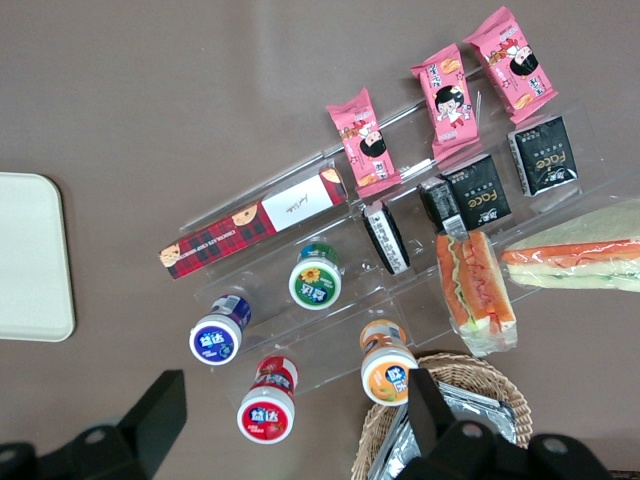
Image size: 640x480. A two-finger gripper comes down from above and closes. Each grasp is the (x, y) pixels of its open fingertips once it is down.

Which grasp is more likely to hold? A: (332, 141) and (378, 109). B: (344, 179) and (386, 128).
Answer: A

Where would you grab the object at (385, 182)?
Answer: [[321, 118], [387, 140]]

